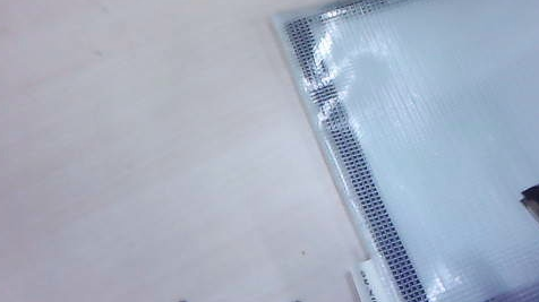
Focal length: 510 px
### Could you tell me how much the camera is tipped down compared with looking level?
70°

